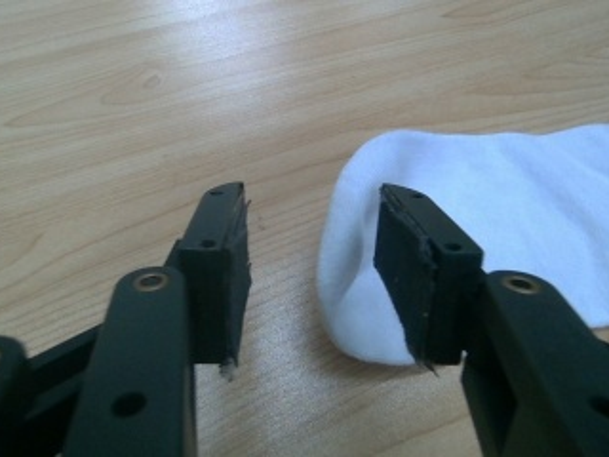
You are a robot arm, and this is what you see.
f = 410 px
How far away does the spot at (160, 225) sit from the point where this was shot in centimetres?
~14.5 cm.

Which is the more faraway one, the spot at (592, 54) or the spot at (606, 391)?
The spot at (592, 54).

Tell me which of the spot at (275, 214) and the spot at (295, 372) is more distant from the lens.
The spot at (275, 214).

